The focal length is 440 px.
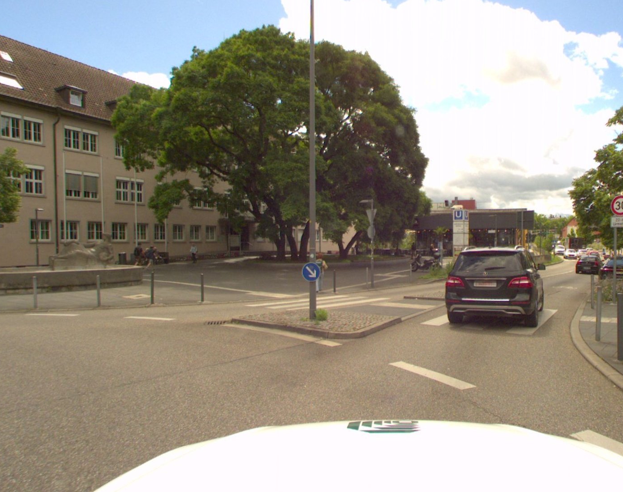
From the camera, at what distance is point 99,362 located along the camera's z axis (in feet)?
22.5

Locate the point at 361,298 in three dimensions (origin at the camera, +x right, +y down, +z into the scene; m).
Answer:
(1.94, 1.92, 15.95)

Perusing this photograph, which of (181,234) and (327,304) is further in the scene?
(181,234)

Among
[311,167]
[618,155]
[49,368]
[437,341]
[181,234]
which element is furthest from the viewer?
[181,234]

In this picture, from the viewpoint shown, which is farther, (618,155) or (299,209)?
(299,209)

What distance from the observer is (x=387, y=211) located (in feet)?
94.8

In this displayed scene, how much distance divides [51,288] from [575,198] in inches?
757

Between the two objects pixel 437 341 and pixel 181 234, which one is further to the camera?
pixel 181 234

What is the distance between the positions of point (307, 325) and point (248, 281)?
13.1m

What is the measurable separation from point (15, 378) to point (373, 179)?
947 inches

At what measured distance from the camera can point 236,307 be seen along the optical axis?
45.8 feet

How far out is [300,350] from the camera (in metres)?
7.21

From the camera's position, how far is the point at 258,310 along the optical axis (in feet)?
42.2

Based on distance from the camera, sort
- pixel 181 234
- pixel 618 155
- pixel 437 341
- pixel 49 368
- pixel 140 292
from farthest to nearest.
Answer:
1. pixel 181 234
2. pixel 140 292
3. pixel 618 155
4. pixel 437 341
5. pixel 49 368

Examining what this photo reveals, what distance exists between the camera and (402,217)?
100ft

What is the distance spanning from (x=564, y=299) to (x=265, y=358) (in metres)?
12.0

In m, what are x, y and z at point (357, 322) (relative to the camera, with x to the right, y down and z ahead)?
(1.04, 1.62, 9.25)

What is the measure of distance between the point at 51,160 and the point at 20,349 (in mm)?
30976

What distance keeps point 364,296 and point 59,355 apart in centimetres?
1068

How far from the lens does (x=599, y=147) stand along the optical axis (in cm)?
1306

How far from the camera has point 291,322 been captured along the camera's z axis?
9438 millimetres

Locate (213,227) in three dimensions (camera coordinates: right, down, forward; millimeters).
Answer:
(-9625, -1862, 47035)

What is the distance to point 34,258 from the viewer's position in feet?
111
